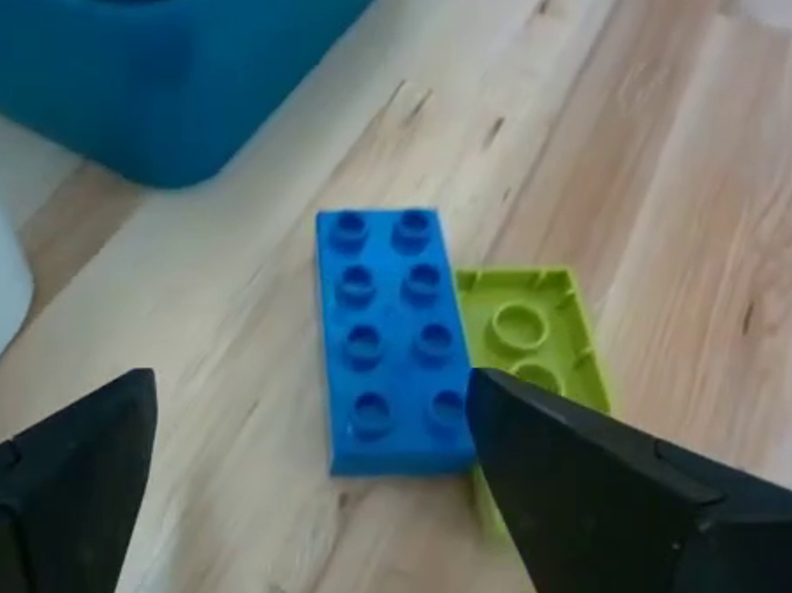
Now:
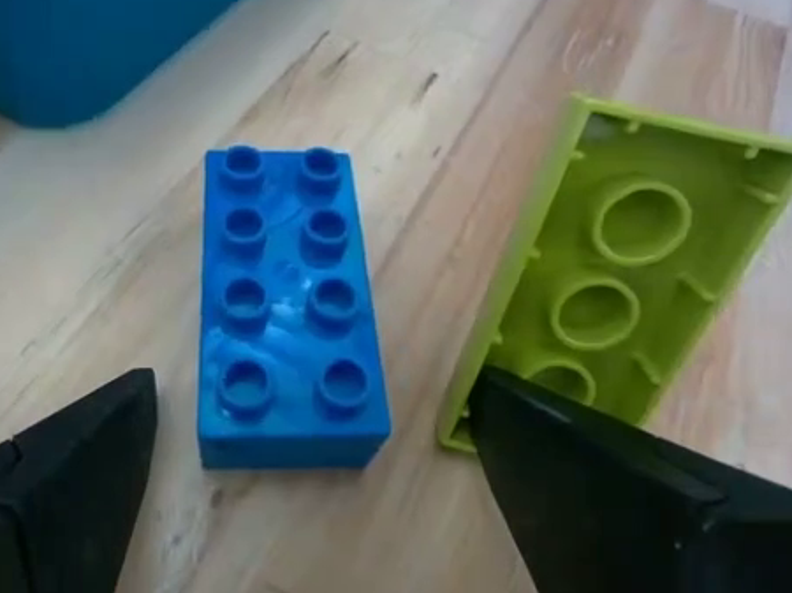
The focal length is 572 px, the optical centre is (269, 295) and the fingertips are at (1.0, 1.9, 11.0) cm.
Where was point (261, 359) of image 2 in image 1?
[381, 391]
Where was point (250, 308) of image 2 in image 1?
[369, 350]
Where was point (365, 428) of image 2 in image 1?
[466, 444]
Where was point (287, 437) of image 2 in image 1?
[405, 452]
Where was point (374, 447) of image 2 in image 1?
[474, 459]
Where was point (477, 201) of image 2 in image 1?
[547, 235]
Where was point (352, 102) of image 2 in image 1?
[431, 150]
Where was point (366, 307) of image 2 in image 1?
[461, 345]
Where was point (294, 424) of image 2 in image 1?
[410, 442]
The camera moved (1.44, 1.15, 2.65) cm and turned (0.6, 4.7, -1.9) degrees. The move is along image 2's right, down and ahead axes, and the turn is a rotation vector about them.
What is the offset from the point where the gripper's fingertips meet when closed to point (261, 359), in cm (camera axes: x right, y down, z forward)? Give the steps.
In image 1: (381, 391)
Lens distortion: small
Corrected for the turn = (381, 391) rotated by (-0.6, -4.7, 1.9) degrees = (330, 399)
Disparity in x = 330 − 261 = 69 px
Pixels from centre = 330 − 269 = 61 px
Depth = (focal length × move right − pixels from centre × move ahead) ÷ disparity = (572 × 1.44 − 61 × 2.65) ÷ 69 = (823.68 − 161.65) ÷ 69 = 662.03 ÷ 69 = 9.6 cm
Right of the camera = (x − centre x) × depth ÷ focal length = (261 − 269) × 9.6 ÷ 572 = -0.1 cm
Down from the camera = (y − centre y) × depth ÷ focal length = (359 − 295) × 9.6 ÷ 572 = 1.1 cm
From the fingertips = (right, down, depth) − fingertips = (-0.1, 1.1, 9.6) − (1.0, 1.9, 11.0) = (-1.1, -0.8, -1.4) cm
Would closing now pinch that exact spot? maybe
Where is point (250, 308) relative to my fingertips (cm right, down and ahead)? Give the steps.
In image 1: (369, 350)
Lens distortion: small
Corrected for the turn = (369, 350) rotated by (-0.6, -4.7, 1.9) degrees = (319, 358)
Disparity in x = 319 − 250 = 69 px
Pixels from centre = 319 − 269 = 50 px
Depth = (focal length × move right − pixels from centre × move ahead) ÷ disparity = (572 × 1.44 − 50 × 2.65) ÷ 69 = (823.68 − 132.5) ÷ 69 = 691.18 ÷ 69 = 10.0 cm
Right of the camera = (x − centre x) × depth ÷ focal length = (250 − 269) × 10.0 ÷ 572 = -0.3 cm
Down from the camera = (y − centre y) × depth ÷ focal length = (308 − 295) × 10.0 ÷ 572 = 0.2 cm
From the fingertips = (right, down, depth) − fingertips = (-0.3, 0.2, 10.0) − (1.0, 1.9, 11.0) = (-1.3, -1.7, -1.0) cm
Would closing now pinch that exact spot? no
